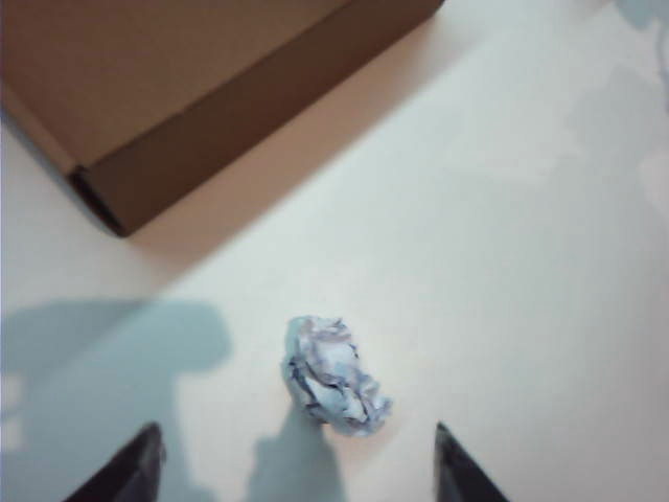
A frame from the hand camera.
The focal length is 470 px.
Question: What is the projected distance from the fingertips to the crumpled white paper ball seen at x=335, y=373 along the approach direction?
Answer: The remaining forward travel before the fingers are even with the crumpled white paper ball seen at x=335, y=373 is 7.4 centimetres.

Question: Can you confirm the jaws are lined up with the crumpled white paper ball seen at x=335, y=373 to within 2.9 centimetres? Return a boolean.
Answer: false

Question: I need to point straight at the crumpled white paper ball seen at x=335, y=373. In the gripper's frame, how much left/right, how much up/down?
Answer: Aligning the claw with the crumpled white paper ball seen at x=335, y=373 in the tool frame takes 0.5 centimetres to the right and 5.1 centimetres down.

